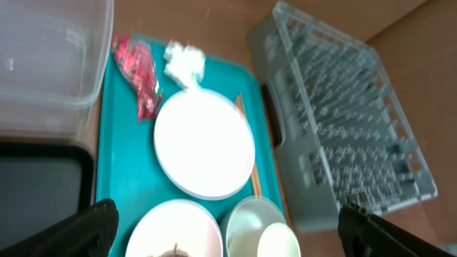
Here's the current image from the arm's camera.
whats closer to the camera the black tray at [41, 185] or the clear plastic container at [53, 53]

The black tray is closer to the camera.

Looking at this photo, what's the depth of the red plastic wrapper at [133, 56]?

It's roughly 36.2 cm from the lens.

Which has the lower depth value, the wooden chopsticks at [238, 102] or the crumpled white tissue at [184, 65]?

The crumpled white tissue is nearer.

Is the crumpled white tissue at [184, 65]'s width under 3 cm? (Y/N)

N.

